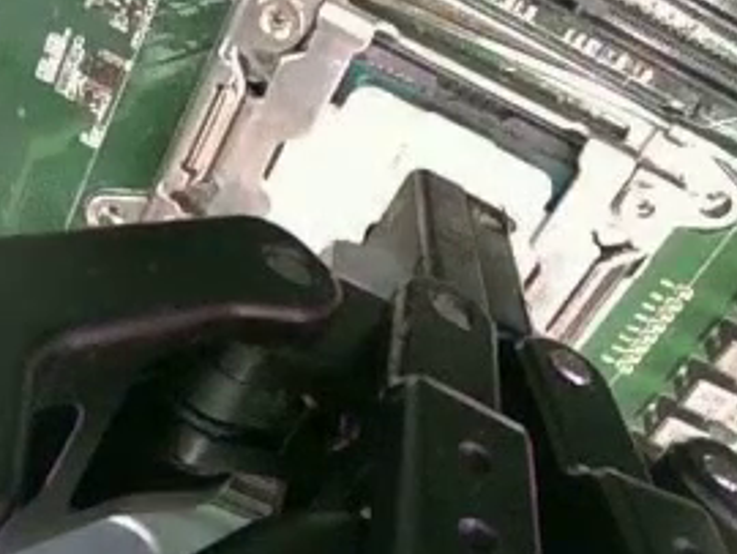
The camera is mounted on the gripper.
How far back from the lens is pixel [735, 167] (centimeters)? Reply in plain English.
=> I'd say 18.9 centimetres.
How far back from the lens is pixel [233, 211] (centimeters)? Reply in plain English.
=> I'd say 19.5 centimetres.
How far back from the lens is pixel [342, 227] (centimeters)? Reply in plain English.
=> I'd say 19.5 centimetres.
How far back from the lens is pixel [110, 375] (centimeters)? Reply in plain English.
=> I'd say 9.2 centimetres.
How far back from the lens is pixel [711, 72] (centimeters)? Reply in plain English.
=> I'd say 17.9 centimetres.
How far back from the lens is pixel [724, 53] (centimeters)? Reply in plain English.
=> I'd say 17.7 centimetres.
Calculate the distance from pixel [711, 72] to pixel [110, 375]. (Unit: centimeters) Reply in plain English.
=> About 12.5 centimetres.
Let me check the distance from pixel [724, 53] to pixel [735, 167]. (Unit: centimeters) Reply in plain English.
=> I'd say 2.2 centimetres.
